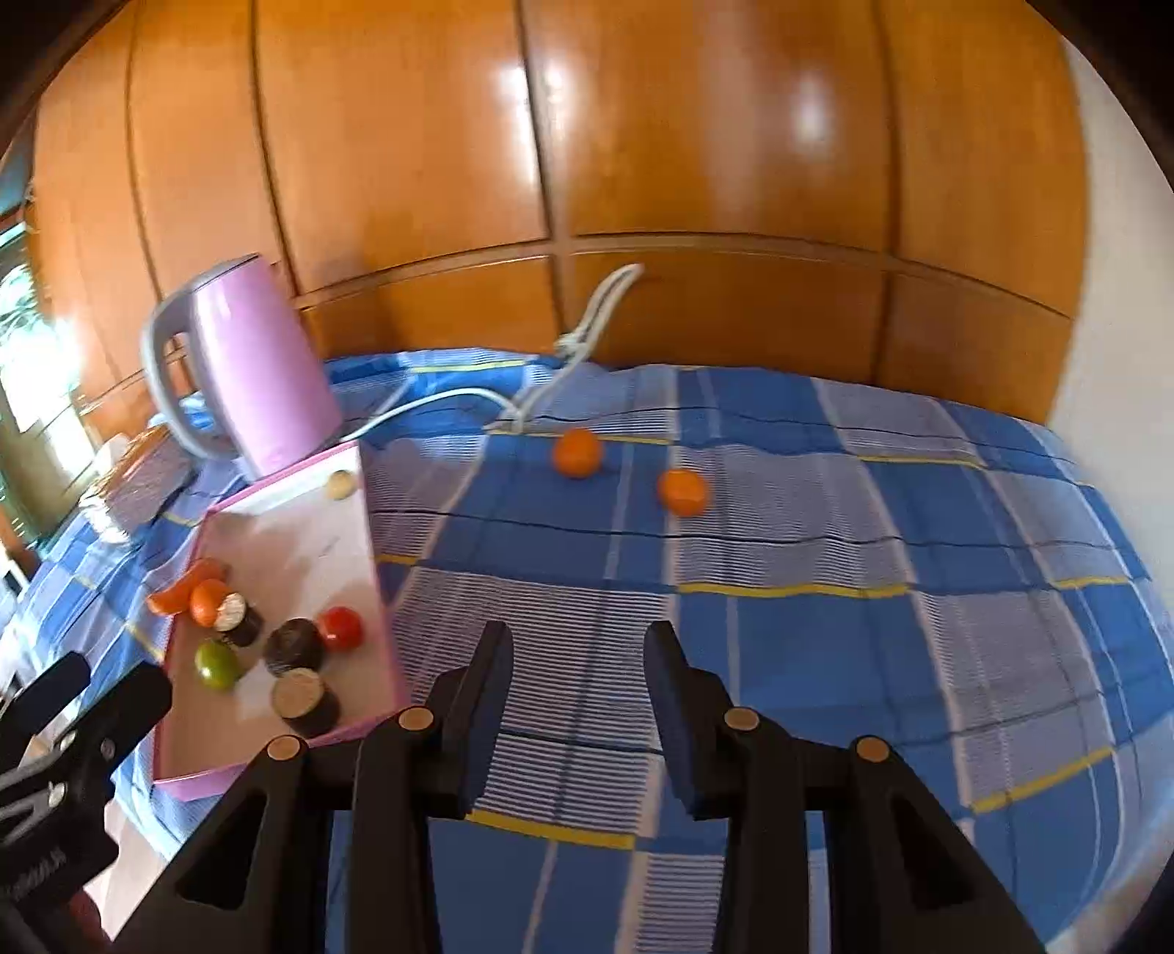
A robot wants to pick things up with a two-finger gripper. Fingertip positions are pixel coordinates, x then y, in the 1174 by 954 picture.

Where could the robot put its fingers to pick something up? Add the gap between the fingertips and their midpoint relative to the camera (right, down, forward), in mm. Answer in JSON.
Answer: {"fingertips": [[644, 512], [716, 489]], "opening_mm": 61, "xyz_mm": [76, -8, 323]}

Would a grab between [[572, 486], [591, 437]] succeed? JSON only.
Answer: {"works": true}

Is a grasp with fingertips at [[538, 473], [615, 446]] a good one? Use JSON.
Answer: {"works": true}

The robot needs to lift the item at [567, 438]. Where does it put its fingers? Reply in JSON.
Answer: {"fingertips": [[543, 463], [613, 456]]}

